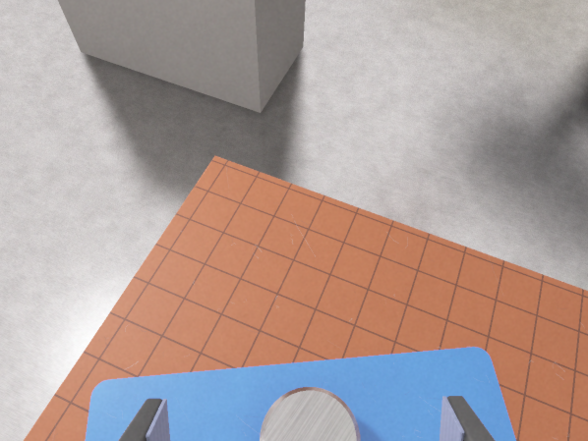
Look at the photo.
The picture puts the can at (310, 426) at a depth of 0.39 metres.
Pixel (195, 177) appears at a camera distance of 1.41 metres.
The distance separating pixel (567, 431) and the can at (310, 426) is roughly 0.24 metres.
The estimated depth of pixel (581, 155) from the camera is 1.49 metres.
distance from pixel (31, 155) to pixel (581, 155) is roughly 1.75 metres
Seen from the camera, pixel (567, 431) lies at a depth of 0.42 metres.
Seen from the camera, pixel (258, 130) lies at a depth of 1.52 metres.
